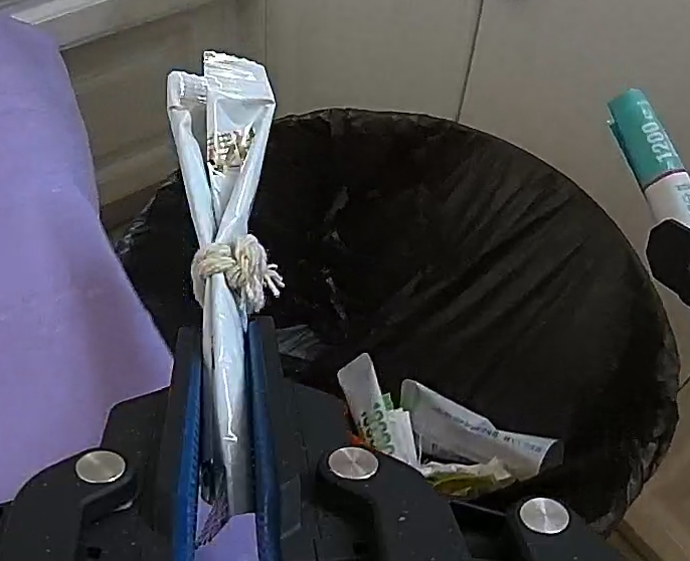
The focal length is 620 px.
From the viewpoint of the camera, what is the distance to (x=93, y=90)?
74.1 cm

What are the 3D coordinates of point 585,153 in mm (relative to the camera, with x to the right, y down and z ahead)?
(213, -102, 502)

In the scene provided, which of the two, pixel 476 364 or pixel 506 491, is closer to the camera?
pixel 506 491

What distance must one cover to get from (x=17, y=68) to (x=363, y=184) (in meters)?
0.214

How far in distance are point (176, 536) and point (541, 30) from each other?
1.654ft

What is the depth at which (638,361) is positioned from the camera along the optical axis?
0.284 meters

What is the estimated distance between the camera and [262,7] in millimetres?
760

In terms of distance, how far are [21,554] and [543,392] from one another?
0.306m

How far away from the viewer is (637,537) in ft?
2.215

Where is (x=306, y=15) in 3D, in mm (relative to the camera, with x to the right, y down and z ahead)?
(-40, -321, 701)

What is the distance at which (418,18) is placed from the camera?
0.570m

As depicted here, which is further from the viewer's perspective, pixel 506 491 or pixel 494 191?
pixel 494 191

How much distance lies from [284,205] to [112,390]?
0.235m

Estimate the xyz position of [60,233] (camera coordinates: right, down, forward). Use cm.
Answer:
(-9.0, -1.4, 18.1)

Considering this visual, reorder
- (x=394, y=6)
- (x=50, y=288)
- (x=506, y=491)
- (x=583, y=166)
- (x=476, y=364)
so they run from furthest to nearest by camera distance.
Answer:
(x=394, y=6) → (x=583, y=166) → (x=476, y=364) → (x=506, y=491) → (x=50, y=288)

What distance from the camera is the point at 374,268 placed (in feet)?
1.296

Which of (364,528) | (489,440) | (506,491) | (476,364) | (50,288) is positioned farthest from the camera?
(476,364)

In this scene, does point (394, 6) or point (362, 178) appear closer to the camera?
point (362, 178)

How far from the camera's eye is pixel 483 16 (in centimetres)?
51.2

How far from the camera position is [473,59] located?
0.548 metres

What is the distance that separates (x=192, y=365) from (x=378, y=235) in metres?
0.294

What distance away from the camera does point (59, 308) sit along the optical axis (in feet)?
0.534
